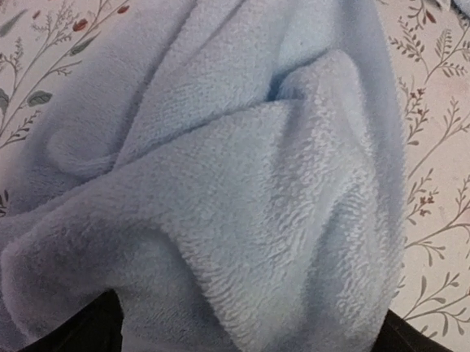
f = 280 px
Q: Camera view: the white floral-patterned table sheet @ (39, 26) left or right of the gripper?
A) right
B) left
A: B
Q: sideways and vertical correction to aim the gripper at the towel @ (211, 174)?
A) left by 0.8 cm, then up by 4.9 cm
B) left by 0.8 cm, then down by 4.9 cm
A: A
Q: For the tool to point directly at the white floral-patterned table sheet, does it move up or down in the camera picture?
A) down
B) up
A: B
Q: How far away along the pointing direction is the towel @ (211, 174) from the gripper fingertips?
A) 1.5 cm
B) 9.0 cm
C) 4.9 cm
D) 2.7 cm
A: A
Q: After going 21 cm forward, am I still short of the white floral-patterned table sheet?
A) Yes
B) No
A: B
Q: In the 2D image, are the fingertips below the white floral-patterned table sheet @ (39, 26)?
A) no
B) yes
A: B
